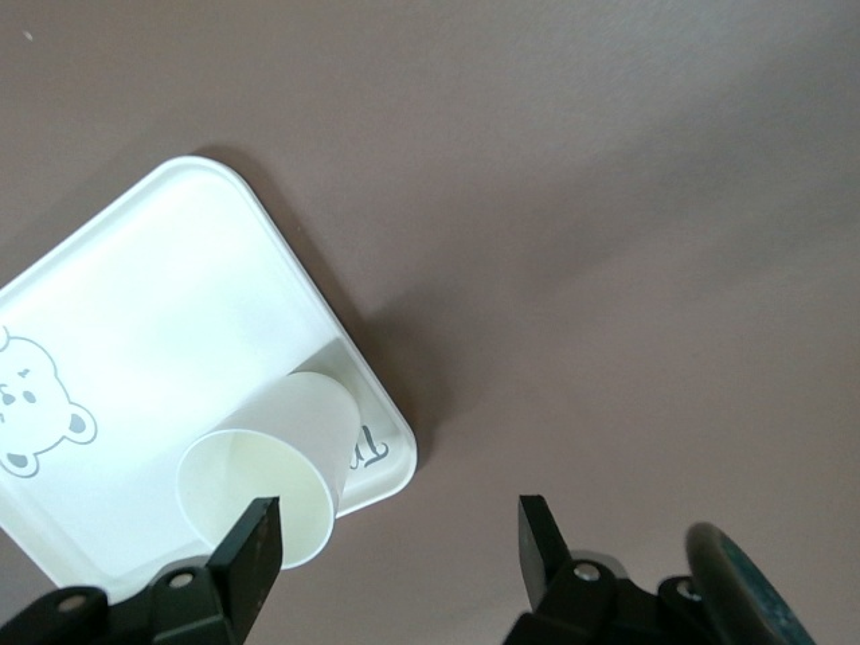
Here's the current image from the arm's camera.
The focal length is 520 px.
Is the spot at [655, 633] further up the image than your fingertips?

No.

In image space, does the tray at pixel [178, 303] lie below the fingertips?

No.

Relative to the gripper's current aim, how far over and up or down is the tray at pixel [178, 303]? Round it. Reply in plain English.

5 inches to the left and 2 inches up in the gripper's own frame.

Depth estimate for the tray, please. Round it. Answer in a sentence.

I'd say 11 inches.

